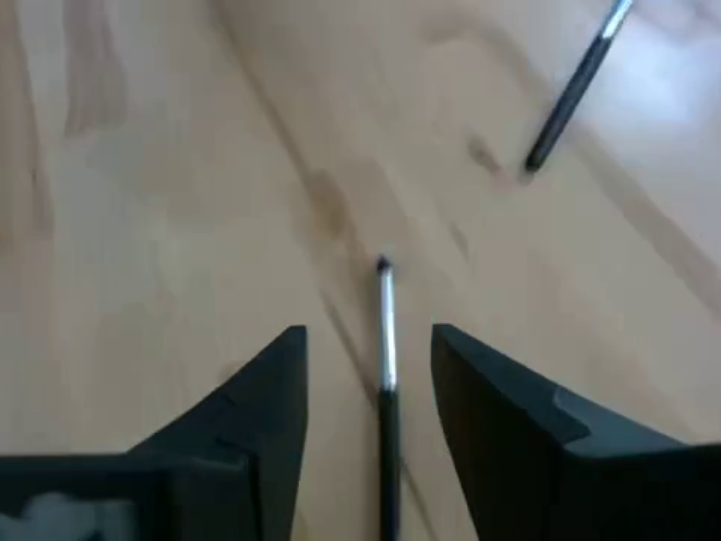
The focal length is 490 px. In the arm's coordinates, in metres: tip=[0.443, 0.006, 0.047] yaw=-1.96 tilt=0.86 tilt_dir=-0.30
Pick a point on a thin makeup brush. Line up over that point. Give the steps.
Thin makeup brush: pixel (388, 346)
Where the gripper would land: (382, 403)
Offset right in the picture ≈ 0.003 m
Offset up in the picture ≈ 0.019 m
Picture right, in the arm's axes = (cos(yaw), sin(yaw)) = (cos(-1.96), sin(-1.96)) = (-0.379, -0.925)
Picture up, in the arm's axes = (-sin(yaw), cos(yaw)) = (0.925, -0.379)
Move = offset right · picture right + offset up · picture up = 0.003 · (-0.379, -0.925) + 0.019 · (0.925, -0.379) = (0.016, -0.010) m
New position = tip + move = (0.443, 0.006) + (0.016, -0.010) = (0.459, -0.004) m
Length of the move = √(0.016² + (-0.010)²) = 0.019 m
Lined up before moving (within 0.02 m)? 0.019 < 0.02, so yes
